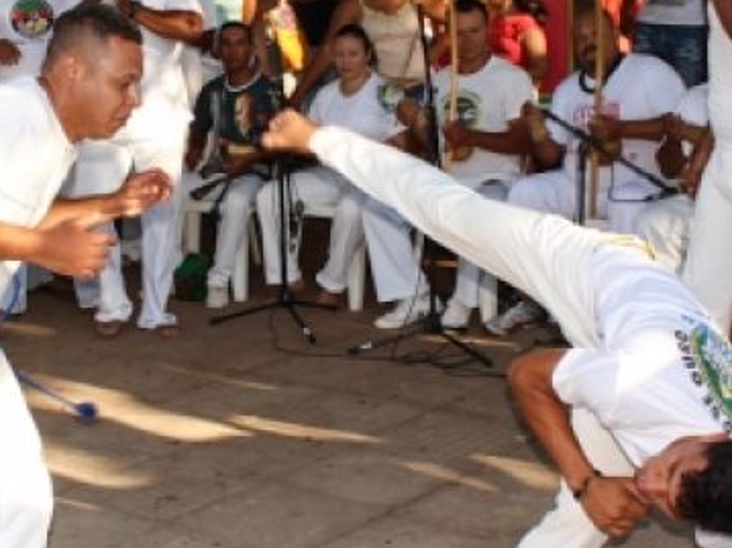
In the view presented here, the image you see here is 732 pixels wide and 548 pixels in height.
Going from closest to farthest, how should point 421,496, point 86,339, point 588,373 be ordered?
point 588,373 < point 421,496 < point 86,339

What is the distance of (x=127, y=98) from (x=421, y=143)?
15.5 feet

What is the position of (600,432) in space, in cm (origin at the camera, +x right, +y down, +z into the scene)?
(57, 39, 441)

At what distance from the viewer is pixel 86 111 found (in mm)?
4406

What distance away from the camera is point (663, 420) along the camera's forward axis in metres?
3.93

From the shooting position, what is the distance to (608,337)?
13.3 feet

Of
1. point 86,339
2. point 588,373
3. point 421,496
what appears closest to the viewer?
point 588,373

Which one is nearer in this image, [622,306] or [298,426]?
[622,306]

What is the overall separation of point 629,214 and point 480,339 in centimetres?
105

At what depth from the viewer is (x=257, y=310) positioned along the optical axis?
9433mm

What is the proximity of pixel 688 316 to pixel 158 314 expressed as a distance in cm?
518

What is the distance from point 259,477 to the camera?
6.64 metres

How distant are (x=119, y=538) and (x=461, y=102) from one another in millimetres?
3989

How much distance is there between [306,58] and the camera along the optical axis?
11.3 metres

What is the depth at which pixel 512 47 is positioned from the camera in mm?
10309

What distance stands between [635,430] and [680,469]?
0.21 m

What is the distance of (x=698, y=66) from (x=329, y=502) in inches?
145

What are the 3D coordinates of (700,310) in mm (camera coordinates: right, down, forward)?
(789, 87, 4268)

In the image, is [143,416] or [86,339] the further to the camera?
[86,339]

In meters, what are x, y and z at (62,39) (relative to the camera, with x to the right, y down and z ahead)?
(-0.77, -0.59, 4.40)

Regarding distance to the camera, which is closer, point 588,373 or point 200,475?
point 588,373

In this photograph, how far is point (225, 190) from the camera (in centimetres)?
985

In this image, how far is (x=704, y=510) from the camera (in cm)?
372
